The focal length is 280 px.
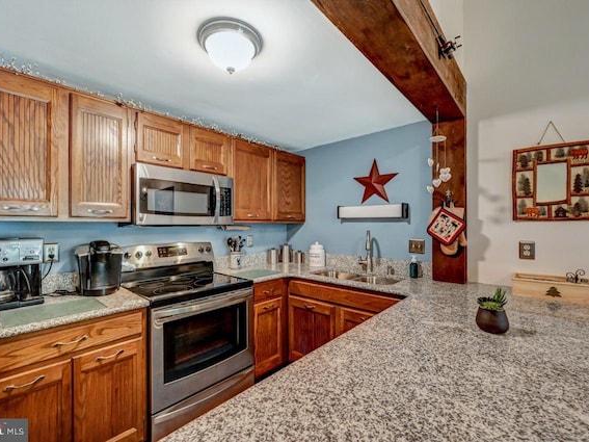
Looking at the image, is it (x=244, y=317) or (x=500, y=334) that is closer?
(x=500, y=334)

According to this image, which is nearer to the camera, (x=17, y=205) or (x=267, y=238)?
(x=17, y=205)

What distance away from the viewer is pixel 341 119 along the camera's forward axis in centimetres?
247

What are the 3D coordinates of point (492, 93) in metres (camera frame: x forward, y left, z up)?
(2.09, -1.45, 0.93)

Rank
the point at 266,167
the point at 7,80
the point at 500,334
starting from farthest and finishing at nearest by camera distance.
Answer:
the point at 266,167 > the point at 7,80 > the point at 500,334

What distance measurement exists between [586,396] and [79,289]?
2.42 m

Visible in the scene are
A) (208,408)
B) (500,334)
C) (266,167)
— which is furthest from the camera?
(266,167)

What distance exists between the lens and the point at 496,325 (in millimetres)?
1168

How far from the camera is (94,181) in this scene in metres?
1.81

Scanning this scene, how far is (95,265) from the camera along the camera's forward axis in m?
1.79

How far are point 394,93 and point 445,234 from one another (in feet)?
3.65

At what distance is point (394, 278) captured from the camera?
8.51ft

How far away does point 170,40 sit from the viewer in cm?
140

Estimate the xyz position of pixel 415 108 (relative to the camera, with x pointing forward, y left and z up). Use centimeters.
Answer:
(224, -95, 88)

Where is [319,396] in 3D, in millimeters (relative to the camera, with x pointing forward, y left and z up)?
(737, -64, -459)

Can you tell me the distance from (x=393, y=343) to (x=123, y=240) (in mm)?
2097

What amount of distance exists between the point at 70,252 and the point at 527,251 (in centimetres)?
317

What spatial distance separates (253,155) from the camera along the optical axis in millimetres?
2836

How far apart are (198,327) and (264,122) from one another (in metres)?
1.79

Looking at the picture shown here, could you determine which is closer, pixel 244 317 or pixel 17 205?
pixel 17 205

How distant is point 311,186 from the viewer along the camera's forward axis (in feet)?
11.1

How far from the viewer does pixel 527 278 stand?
73.5 inches

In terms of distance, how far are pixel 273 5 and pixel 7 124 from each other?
1.56 meters
